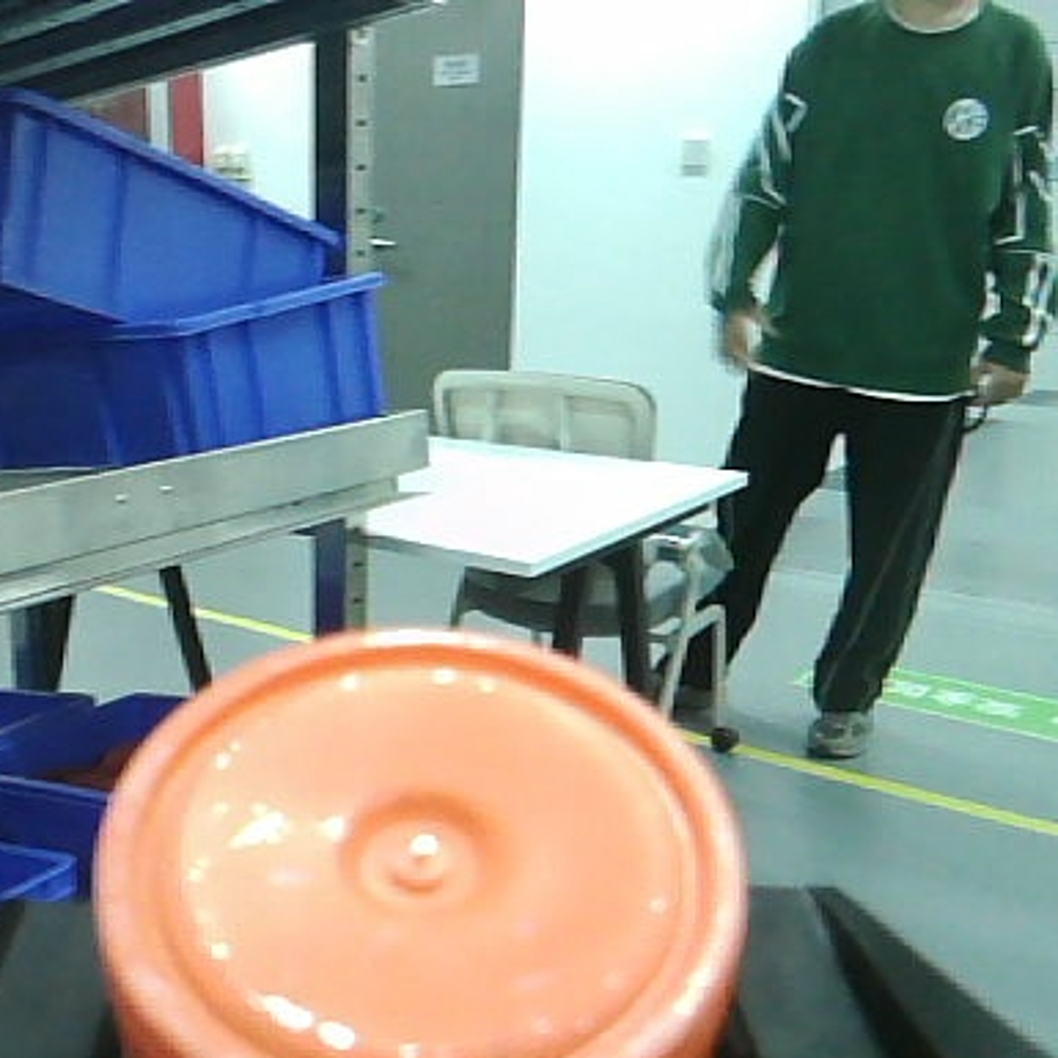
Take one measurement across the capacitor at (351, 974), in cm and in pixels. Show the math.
Physical span: about 4.0 cm
Opposite edges: (105, 974), (737, 974)
Span in the image = 737 - 105 = 632 px
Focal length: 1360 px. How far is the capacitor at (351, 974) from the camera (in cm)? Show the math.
Distance from the camera = focal length * physical span / span in the image = 1360 * 4.0 / 632 = 8.6 cm
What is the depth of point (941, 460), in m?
3.138
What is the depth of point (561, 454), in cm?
283.6
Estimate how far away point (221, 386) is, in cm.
116.8
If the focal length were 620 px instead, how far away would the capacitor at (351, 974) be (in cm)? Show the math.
Distance from the camera = focal length * physical span / span in the image = 620 * 4.0 / 632 = 3.9 cm
